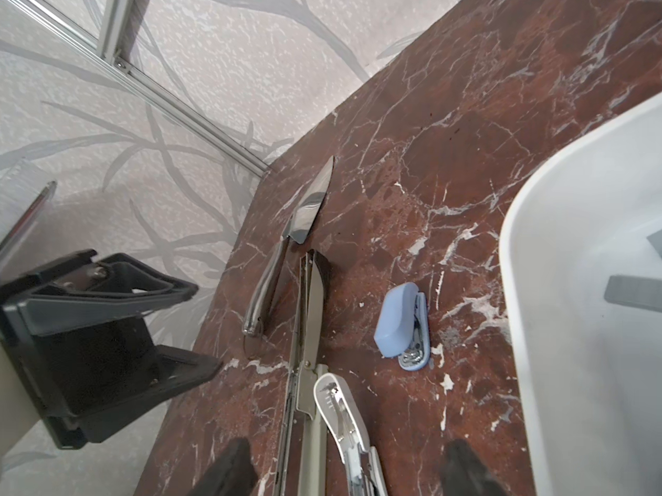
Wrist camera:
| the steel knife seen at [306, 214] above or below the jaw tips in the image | Above. |
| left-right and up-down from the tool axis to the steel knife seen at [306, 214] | Left: 4.6 centimeters; down: 10.4 centimeters. |
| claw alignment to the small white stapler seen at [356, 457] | Right: 1.3 centimeters; down: 15.1 centimeters. |
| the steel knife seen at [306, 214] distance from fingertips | 45.0 centimeters. |
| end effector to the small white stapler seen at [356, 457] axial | 10.4 centimeters. |
